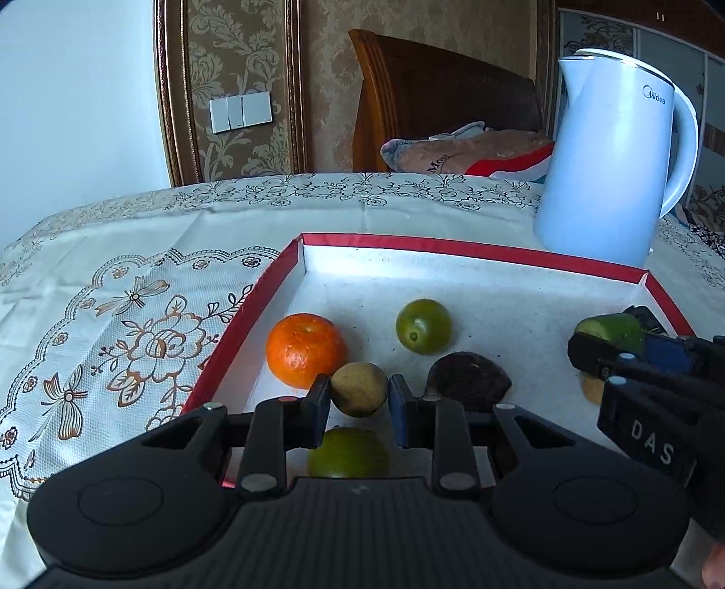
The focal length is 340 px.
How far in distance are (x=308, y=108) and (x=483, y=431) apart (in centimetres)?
105.5

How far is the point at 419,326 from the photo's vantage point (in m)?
0.187

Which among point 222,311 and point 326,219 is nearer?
point 222,311

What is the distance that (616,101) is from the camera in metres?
0.202

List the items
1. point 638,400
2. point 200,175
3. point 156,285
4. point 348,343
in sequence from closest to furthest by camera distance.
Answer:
point 638,400
point 348,343
point 156,285
point 200,175

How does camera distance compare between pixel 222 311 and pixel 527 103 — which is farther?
pixel 527 103

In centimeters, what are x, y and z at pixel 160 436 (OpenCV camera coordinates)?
(-5.2, 3.6, 7.3)

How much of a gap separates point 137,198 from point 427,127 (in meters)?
1.024

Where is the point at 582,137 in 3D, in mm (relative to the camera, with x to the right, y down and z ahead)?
(217, -159, 246)

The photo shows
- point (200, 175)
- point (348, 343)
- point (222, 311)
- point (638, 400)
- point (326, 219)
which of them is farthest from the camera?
point (200, 175)

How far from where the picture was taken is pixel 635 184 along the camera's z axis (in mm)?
231

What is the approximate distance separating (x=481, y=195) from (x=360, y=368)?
38.6 centimetres

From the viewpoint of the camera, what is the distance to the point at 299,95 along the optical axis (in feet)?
2.707

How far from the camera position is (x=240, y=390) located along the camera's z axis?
17.1 cm

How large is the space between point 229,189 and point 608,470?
1.730ft

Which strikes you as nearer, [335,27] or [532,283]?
[532,283]

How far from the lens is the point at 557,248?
12.27 inches

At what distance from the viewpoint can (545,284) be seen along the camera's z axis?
0.800 ft

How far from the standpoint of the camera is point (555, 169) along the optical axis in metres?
0.292

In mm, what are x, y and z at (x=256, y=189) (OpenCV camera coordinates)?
(-148, -163, 458)

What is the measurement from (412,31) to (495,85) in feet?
2.139

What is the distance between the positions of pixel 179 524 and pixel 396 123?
1.164 meters

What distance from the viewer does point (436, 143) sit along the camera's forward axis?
1010 mm
